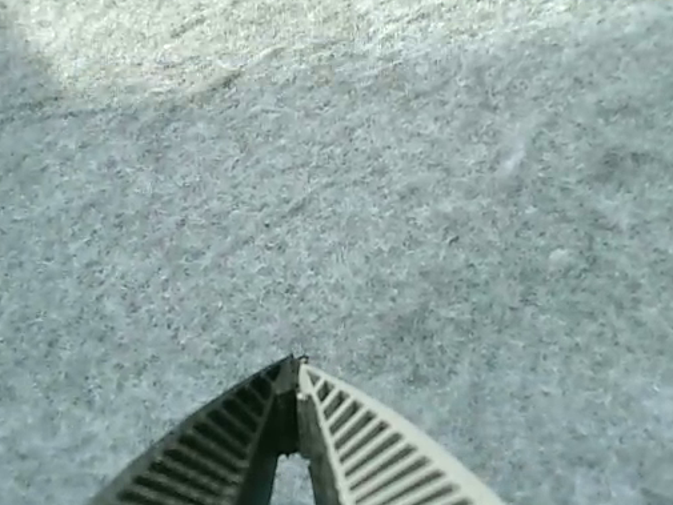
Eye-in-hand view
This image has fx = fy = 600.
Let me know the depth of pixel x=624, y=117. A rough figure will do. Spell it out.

fifteen centimetres

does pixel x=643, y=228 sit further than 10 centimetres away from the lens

yep

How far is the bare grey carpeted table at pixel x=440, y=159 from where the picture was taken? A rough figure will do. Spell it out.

sixteen centimetres

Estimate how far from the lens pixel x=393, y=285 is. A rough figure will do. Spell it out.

fifteen centimetres

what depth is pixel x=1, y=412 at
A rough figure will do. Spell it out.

seventeen centimetres

